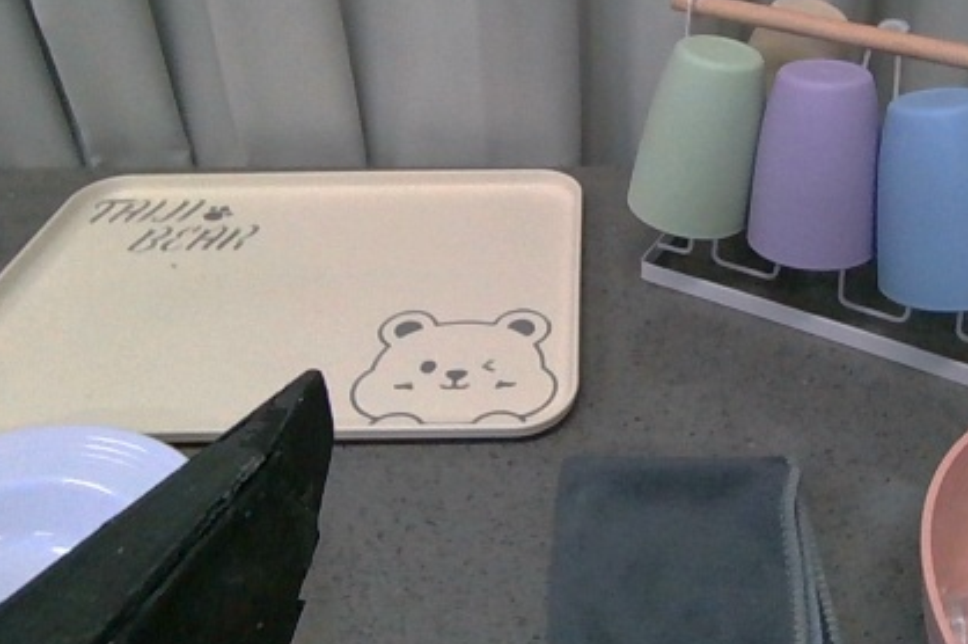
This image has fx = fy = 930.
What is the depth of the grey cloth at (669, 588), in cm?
41.4
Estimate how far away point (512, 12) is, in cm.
69.3
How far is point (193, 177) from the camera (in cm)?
74.5
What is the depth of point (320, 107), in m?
0.731
